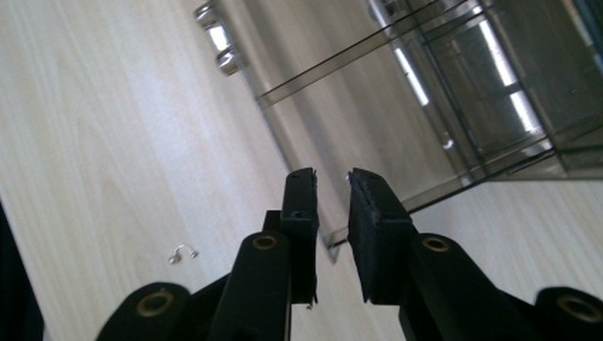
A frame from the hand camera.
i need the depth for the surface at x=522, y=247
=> 17.3 cm.
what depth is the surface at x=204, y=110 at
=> 18.9 cm.
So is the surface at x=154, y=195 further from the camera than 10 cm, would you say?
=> Yes.
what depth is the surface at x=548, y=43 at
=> 17.4 cm.
